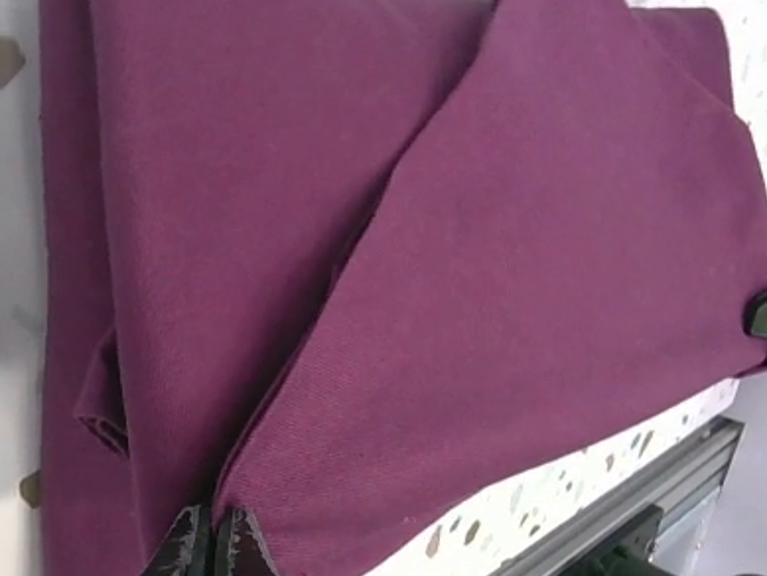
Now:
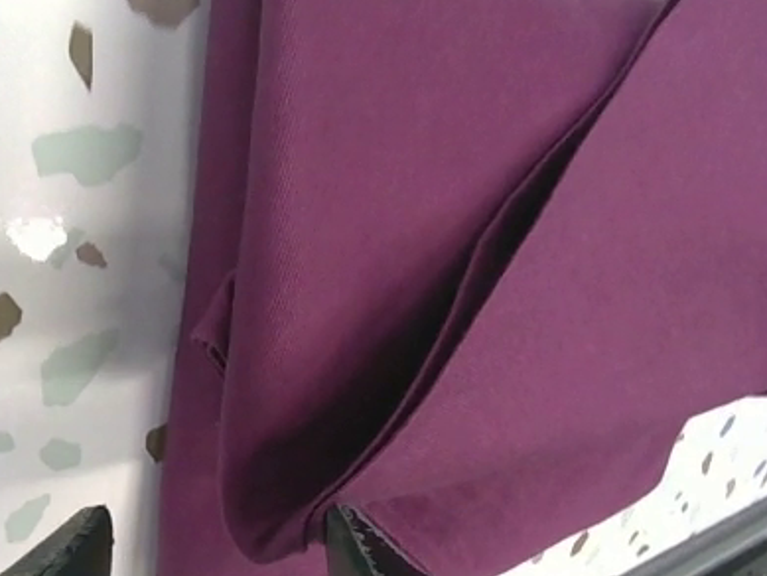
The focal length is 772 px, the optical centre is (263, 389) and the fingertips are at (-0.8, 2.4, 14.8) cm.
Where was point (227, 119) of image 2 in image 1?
[66, 174]
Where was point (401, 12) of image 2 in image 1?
[236, 60]
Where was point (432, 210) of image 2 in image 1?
[293, 249]
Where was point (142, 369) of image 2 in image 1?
[8, 419]
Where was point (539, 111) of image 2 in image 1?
[382, 141]
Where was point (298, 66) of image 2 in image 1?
[141, 122]
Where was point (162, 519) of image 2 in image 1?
[45, 559]
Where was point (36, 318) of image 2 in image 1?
out of view
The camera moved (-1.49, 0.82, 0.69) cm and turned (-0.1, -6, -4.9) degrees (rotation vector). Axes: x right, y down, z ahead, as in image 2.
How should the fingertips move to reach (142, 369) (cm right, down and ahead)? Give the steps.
Match in image 1: (8, 419)
Lens distortion: small
Corrected for the turn = (8, 419) rotated by (0.1, 6, 4.9) degrees = (93, 399)
Disparity in x = 93 - 142 = -49 px
Pixels from centre = 93 - 263 = -170 px
Depth = (focal length * move right - pixels from centre * move ahead) / disparity = (772 * (-1.49) - (-170) * 0.69) / (-49) = (-1150.28 - (-117.3)) / (-49) = -1032.98 / (-49) = 21.1 cm
Right of the camera = (x - centre x) * depth / focal length = (142 - 263) * 21.1 / 772 = -3.3 cm
Down from the camera = (y - centre y) * depth / focal length = (369 - 389) * 21.1 / 772 = -0.5 cm
Offset = (right, down, depth) - fingertips = (-3.3, -0.5, 21.1) - (-0.8, 2.4, 14.8) = (-2.5, -2.9, 6.3) cm
Between the fingers? no
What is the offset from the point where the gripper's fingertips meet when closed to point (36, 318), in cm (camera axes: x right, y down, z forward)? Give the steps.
Match in image 1: out of view, so can't triangulate
Estimated depth: about 18.2 cm
Right of the camera = (x - centre x) * depth / focal length = (36 - 263) * 18.2 / 772 = -5.4 cm
Down from the camera = (y - centre y) * depth / focal length = (318 - 389) * 18.2 / 772 = -1.7 cm
Offset = (right, down, depth) - fingertips = (-5.4, -1.7, 18.2) - (-0.8, 2.4, 14.8) = (-4.6, -4.1, 3.4) cm
Between the fingers? no
